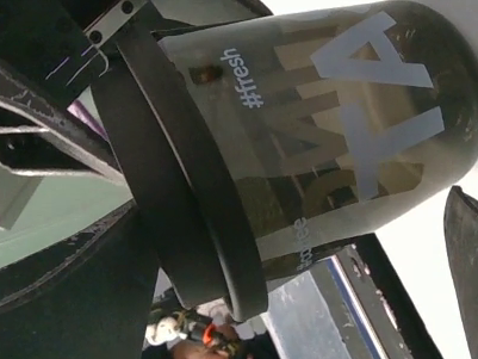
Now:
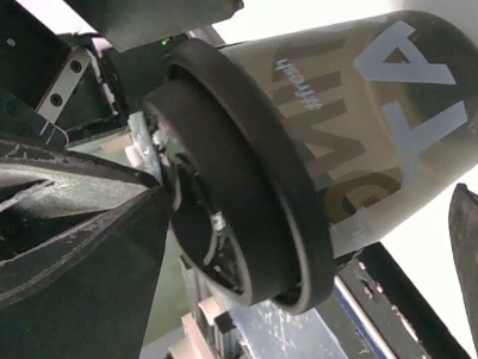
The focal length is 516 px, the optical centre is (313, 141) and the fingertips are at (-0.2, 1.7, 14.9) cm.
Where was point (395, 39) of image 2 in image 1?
[368, 33]
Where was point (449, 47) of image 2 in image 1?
[435, 46]
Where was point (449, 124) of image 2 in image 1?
[420, 133]
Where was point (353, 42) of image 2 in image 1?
[320, 33]
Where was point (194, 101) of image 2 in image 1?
[128, 93]
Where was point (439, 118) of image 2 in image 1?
[407, 125]
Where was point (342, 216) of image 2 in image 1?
[275, 227]
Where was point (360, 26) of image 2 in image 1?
[335, 16]
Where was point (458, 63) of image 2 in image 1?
[441, 65]
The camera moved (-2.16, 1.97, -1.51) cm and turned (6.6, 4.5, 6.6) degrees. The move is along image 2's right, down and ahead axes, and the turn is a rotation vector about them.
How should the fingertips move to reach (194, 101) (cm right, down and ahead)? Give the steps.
In image 1: (128, 93)
Lens distortion: small
With the camera's turn undone = (128, 93) rotated by (-6.6, -4.5, -6.6) degrees = (80, 176)
Shift in x = 80 − 194 = -114 px
Pixels from centre = 80 − 313 = -233 px
Depth = (focal length × move right − pixels from centre × move ahead) / shift = (516 × (-2.16) − (-233) × (-1.51)) / (-114) = (-1114.56 − 351.83) / (-114) = -1466.39 / (-114) = 12.9 cm
Right of the camera = (x − centre x) × depth / focal length = (194 − 313) × 12.9 / 516 = -3.0 cm
Down from the camera = (y − centre y) × depth / focal length = (101 − 141) × 12.9 / 516 = -1.0 cm
From the fingertips = (right, down, depth) − fingertips = (-3.0, -1.0, 12.9) − (-0.2, 1.7, 14.9) = (-2.8, -2.7, -2.0) cm
If I closed now, would that point be between the fingertips? no
